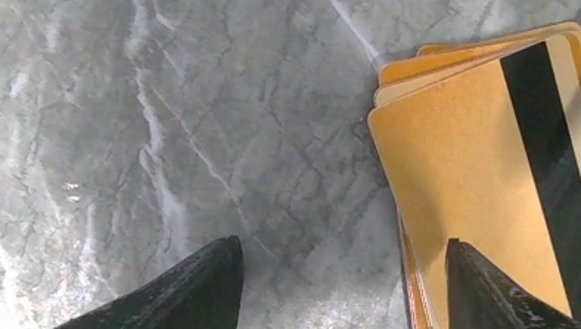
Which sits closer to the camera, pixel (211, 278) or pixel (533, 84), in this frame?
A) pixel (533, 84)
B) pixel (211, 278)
B)
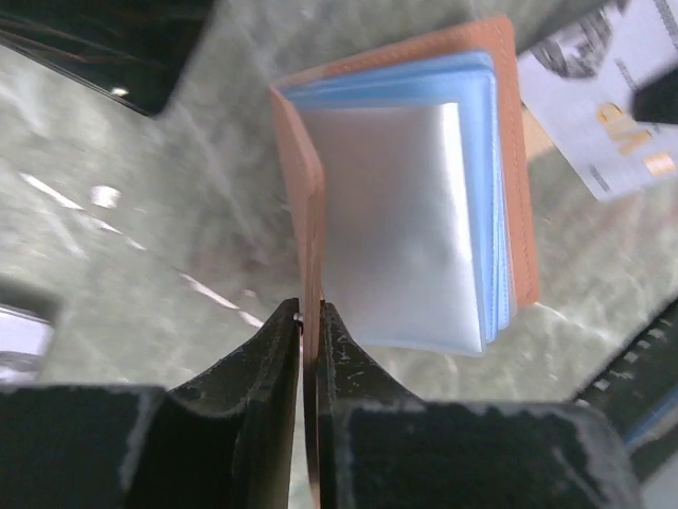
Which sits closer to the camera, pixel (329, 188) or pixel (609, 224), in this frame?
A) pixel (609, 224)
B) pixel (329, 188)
B)
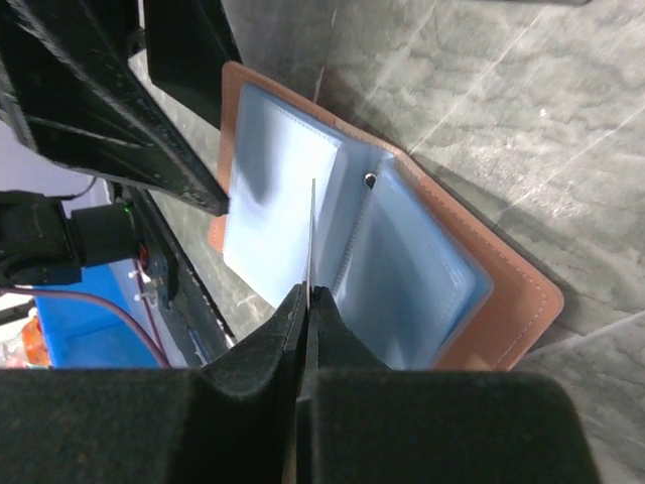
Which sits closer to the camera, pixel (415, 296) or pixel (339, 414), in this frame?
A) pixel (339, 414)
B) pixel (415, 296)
A)
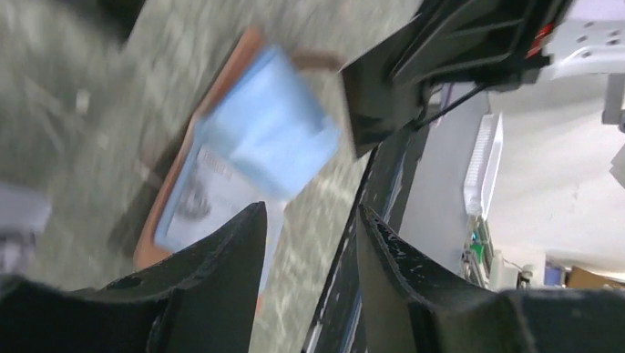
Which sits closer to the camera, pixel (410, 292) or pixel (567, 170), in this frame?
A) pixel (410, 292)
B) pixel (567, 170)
A)
